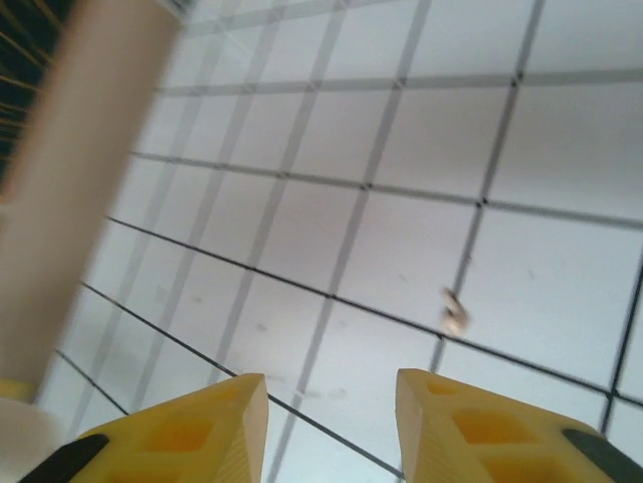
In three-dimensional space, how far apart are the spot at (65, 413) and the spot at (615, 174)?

Best guess: 63.7cm.

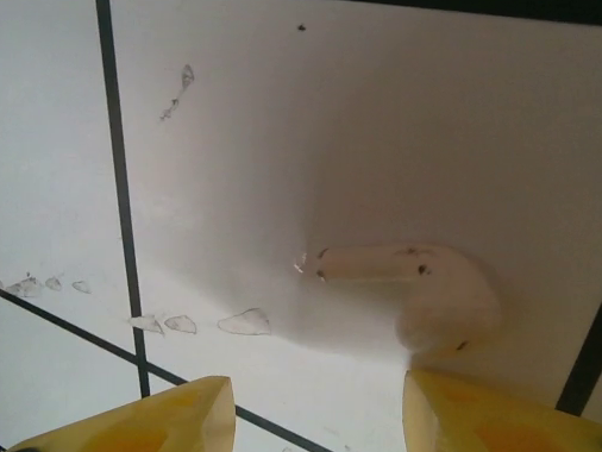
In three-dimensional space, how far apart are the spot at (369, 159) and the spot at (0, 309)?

Best guess: 14.9cm.

